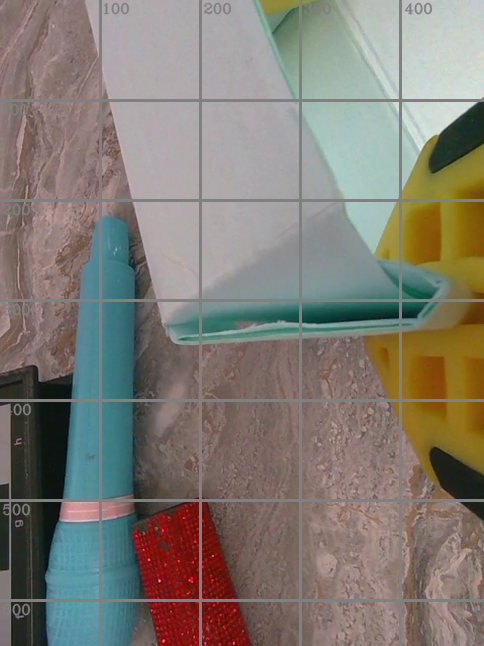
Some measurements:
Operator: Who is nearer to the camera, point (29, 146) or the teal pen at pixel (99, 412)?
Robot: The teal pen at pixel (99, 412).
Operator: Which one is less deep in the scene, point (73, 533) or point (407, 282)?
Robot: Point (407, 282).
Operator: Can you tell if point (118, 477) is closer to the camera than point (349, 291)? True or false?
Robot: False.
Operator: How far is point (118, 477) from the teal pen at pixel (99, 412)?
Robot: ~3.5 centimeters.
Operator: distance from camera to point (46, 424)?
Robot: ~21.4 centimeters.
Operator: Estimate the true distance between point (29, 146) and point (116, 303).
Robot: ~18.9 centimeters.
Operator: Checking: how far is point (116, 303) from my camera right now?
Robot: ~23.1 centimeters.
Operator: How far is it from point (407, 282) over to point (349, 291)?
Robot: ~0.9 centimeters.
